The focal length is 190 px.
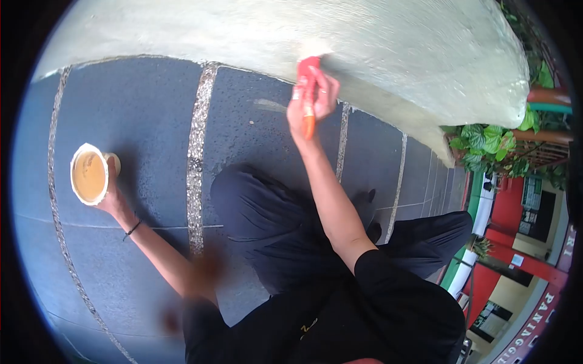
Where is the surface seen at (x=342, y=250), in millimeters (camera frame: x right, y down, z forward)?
(92, 141, 358)

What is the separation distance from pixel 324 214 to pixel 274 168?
0.173 m

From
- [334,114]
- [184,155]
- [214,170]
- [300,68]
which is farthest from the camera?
[334,114]

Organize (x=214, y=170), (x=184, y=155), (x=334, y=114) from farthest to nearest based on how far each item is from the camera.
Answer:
(x=334, y=114) → (x=214, y=170) → (x=184, y=155)

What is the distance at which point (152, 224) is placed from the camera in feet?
1.010

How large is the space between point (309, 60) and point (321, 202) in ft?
0.898

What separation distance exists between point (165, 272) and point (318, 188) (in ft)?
1.239

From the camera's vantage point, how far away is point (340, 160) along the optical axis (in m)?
0.595

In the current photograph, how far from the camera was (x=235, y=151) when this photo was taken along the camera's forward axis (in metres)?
0.401

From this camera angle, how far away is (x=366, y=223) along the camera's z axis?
583mm

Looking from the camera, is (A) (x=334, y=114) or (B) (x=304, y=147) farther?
(A) (x=334, y=114)

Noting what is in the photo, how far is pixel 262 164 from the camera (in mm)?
444

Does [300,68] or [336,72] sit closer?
[300,68]

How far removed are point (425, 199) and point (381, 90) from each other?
1013 millimetres

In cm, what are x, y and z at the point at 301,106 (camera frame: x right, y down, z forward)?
(0.6, -12.6, 29.1)

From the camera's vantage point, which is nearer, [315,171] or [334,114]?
[315,171]

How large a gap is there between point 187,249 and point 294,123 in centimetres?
37.0

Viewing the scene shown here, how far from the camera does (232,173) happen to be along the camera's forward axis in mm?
299

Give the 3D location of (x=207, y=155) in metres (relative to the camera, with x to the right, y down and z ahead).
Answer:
(-0.194, -0.058, 0.364)

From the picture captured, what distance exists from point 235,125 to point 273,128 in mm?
96

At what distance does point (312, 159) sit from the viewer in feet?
1.155

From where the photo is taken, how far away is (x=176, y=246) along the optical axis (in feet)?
1.147

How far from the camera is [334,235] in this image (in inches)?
14.50
